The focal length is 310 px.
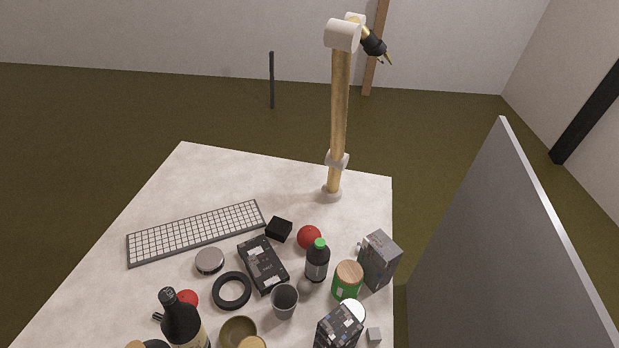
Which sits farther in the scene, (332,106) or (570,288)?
(332,106)

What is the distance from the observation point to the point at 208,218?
1.081m

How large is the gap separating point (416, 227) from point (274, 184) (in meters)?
1.327

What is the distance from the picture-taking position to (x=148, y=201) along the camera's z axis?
113.8 centimetres

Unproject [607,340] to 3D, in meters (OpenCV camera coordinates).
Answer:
(0.512, 0.285, 0.536)

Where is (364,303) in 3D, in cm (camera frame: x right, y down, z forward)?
(16.0, 37.7, 90.8)

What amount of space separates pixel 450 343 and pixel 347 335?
0.714m

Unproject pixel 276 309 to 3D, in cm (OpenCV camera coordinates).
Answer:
(-8.4, 34.7, 79.8)

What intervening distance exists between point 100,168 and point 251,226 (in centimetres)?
194.9

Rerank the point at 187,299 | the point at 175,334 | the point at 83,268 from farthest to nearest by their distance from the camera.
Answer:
the point at 83,268, the point at 187,299, the point at 175,334

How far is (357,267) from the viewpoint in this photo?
86.5 cm

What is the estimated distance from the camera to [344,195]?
1.226m

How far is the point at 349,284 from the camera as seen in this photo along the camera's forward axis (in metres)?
0.833

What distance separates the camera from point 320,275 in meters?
0.916

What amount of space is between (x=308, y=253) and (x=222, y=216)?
0.373m

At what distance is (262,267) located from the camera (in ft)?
3.045

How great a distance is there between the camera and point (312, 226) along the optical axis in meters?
1.012

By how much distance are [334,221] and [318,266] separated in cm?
26.8

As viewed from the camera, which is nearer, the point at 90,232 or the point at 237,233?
the point at 237,233

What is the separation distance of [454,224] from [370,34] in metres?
0.835

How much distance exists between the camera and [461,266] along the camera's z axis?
1149 millimetres

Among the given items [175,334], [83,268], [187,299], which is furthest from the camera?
[83,268]

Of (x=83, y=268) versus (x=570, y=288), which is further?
(x=83, y=268)
